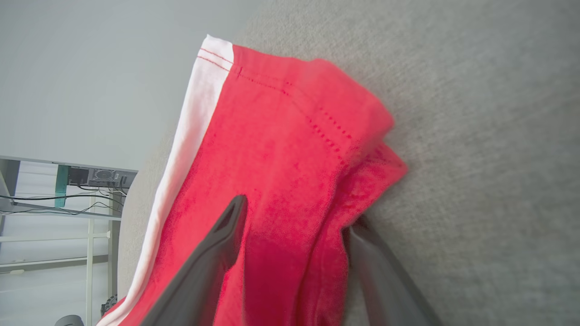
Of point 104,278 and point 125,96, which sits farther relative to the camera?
point 104,278

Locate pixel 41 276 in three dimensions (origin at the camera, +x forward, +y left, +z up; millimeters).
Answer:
(1539, 1830, -711)

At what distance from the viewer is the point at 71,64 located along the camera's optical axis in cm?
45.3

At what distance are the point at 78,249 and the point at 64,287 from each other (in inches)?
11.31

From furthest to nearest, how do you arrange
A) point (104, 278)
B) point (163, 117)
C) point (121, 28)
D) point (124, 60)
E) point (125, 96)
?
point (104, 278) → point (163, 117) → point (125, 96) → point (124, 60) → point (121, 28)

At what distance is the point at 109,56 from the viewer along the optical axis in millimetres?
461

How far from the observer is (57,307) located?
1.548 m

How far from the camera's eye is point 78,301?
5.381 feet

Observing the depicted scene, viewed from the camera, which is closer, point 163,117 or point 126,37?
point 126,37

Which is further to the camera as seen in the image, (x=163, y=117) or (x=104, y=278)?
(x=104, y=278)

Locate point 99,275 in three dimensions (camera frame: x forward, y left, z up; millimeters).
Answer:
(1765, 1554, -781)

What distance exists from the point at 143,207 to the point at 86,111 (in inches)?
19.38

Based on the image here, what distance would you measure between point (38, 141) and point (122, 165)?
0.254 meters

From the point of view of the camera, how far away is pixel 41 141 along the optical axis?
633 mm

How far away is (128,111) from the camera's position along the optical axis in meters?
0.620

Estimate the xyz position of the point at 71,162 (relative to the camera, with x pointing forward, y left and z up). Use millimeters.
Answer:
(770, 778, 65)

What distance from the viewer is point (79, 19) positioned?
380 millimetres

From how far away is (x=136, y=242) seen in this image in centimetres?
31.3

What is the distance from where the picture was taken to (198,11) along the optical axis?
0.420m

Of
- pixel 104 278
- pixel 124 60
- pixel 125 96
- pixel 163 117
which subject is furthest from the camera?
pixel 104 278

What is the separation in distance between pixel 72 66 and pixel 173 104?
22.3cm

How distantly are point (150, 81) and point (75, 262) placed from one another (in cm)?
199.1

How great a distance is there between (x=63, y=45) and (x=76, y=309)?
2103 millimetres
